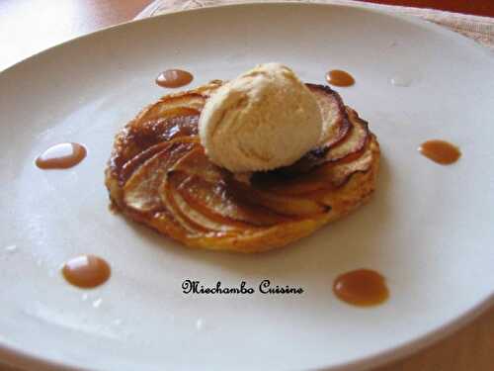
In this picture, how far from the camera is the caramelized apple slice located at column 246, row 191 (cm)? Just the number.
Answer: 36.6
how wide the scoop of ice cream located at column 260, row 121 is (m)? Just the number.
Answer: 0.052
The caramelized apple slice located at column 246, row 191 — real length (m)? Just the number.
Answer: 0.066
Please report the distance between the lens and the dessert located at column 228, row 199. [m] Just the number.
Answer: 0.365
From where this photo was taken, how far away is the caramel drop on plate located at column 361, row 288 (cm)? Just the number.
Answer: 33.0
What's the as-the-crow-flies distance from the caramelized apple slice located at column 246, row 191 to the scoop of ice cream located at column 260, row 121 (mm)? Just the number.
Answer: 31
